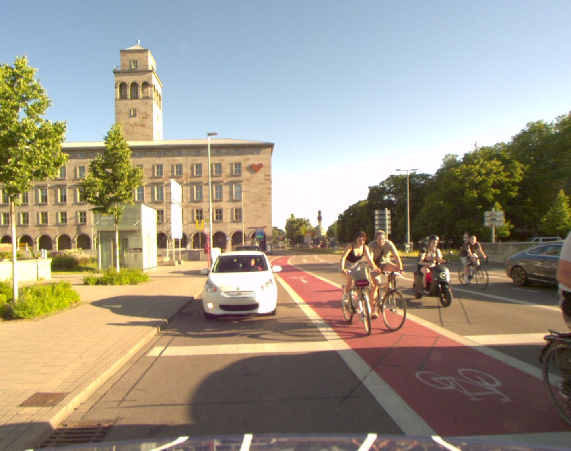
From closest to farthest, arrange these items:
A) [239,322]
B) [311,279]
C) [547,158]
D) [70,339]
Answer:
[70,339]
[239,322]
[311,279]
[547,158]

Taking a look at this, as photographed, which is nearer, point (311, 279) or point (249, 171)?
point (311, 279)

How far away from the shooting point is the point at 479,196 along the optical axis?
2606 inches

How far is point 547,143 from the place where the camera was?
7578 centimetres

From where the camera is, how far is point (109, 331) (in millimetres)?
6776

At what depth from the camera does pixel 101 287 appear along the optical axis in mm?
13704

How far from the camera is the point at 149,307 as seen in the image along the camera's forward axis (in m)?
9.65

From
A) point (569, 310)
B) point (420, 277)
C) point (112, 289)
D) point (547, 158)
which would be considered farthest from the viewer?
point (547, 158)

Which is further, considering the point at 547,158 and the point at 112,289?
the point at 547,158

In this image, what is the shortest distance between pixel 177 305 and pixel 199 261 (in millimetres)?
27804

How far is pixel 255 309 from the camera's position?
26.3ft

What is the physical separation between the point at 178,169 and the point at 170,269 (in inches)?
1794

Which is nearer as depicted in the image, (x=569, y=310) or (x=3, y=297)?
(x=569, y=310)

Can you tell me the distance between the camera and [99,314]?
334 inches

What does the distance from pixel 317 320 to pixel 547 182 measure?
251ft

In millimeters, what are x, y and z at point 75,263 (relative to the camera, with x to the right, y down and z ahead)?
(-14662, 2619, 23790)

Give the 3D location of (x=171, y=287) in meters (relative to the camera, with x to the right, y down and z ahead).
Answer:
(-4.72, 2.50, 14.30)

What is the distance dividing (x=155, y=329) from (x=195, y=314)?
2.16 m

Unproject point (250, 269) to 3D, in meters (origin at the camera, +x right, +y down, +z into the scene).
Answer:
(-1.03, 1.23, 9.95)

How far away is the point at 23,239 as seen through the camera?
215ft

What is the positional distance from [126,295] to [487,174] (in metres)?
69.6

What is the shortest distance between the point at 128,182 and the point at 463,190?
67.2m

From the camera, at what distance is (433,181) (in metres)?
84.7
